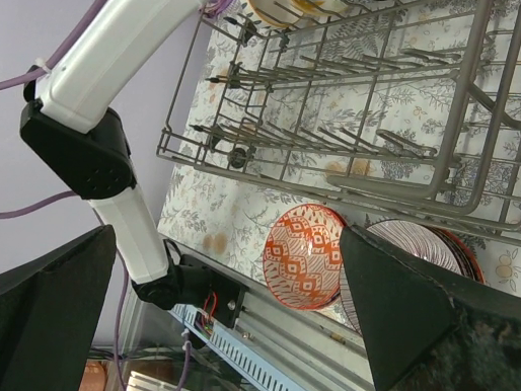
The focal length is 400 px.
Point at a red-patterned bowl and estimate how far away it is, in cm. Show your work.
Position in the image: (301, 263)
Edge pixels: (298, 308), (306, 204)
Apparent size = √((306 - 298)² + (308 - 204)²) = 104 px
Physical size ≈ 11.8 cm
Distance from the camera = focal length · physical size / apparent size = 400 · 11.8 / 104 = 45.4 cm
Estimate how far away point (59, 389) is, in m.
0.087
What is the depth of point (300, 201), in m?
0.575
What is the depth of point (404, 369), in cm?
8.1
